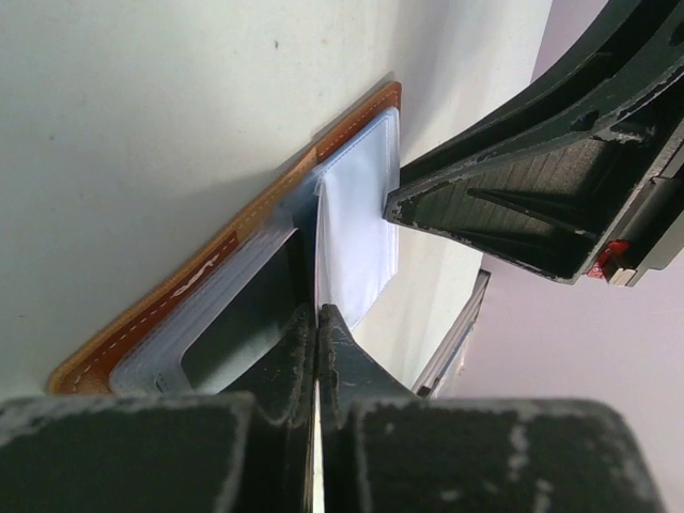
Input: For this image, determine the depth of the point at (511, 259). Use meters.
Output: 0.189 m
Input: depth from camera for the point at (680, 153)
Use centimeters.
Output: 14.8 cm
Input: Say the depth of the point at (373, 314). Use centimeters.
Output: 26.5 cm
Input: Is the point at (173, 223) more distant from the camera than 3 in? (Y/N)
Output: Y
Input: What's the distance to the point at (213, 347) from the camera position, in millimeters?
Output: 121 mm
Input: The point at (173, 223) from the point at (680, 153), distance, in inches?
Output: 6.1 in
